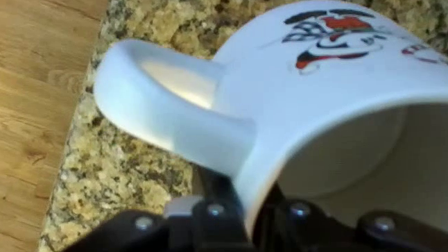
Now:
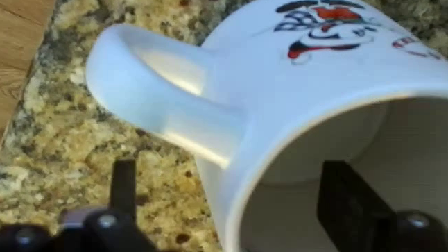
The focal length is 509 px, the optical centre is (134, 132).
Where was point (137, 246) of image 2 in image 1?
on the gripper
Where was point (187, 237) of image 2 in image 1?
hidden
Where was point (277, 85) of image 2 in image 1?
moved
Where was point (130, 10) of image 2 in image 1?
out of view
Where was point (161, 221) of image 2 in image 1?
hidden
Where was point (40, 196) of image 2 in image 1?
hidden
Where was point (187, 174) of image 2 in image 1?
hidden
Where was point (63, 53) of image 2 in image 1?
out of view
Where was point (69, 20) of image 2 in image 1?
out of view
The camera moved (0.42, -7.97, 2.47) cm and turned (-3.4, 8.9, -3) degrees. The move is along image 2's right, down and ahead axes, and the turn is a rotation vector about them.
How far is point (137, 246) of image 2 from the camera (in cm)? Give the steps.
In image 1: it moves with the camera, so can't triangulate
Depth ≈ 10.9 cm
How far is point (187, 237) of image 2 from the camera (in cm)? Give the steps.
In image 1: hidden, so can't triangulate
Depth ≈ 27.0 cm
